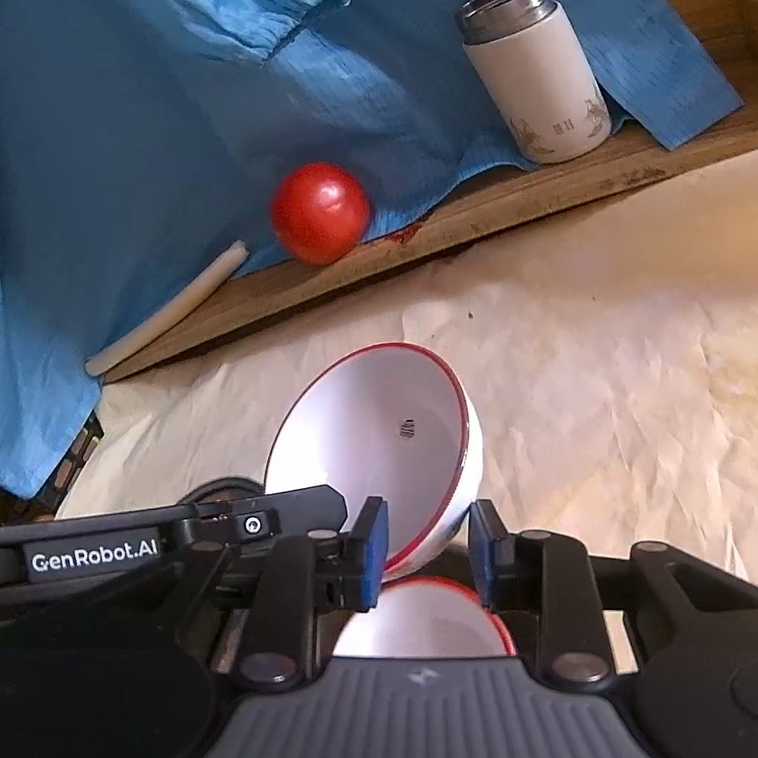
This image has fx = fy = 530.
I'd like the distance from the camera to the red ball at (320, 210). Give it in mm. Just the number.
342

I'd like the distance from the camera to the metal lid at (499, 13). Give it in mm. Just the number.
241

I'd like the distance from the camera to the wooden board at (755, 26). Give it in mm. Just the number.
239

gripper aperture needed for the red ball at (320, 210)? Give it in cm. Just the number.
6.8

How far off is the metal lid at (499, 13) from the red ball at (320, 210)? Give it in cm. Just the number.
17.5

